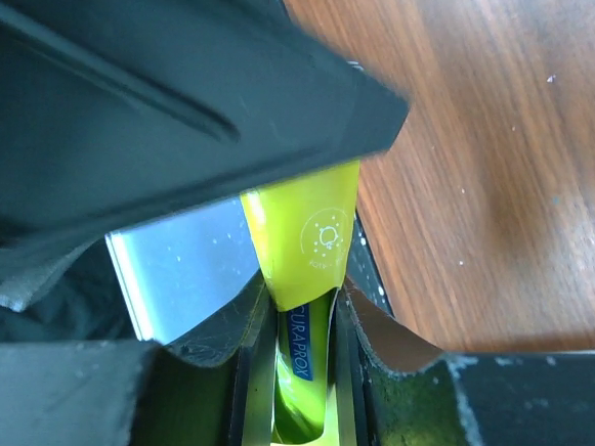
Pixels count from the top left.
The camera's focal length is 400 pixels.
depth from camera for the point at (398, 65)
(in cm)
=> I'd say 26.8 centimetres.
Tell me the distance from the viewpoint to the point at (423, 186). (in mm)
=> About 274 millimetres.
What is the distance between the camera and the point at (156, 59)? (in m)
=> 0.061 metres from the camera.
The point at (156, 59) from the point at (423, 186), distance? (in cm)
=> Around 23.9 centimetres, point to point.
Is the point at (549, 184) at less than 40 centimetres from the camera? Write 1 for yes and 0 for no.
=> 1
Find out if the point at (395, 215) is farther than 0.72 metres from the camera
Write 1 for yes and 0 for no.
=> 0
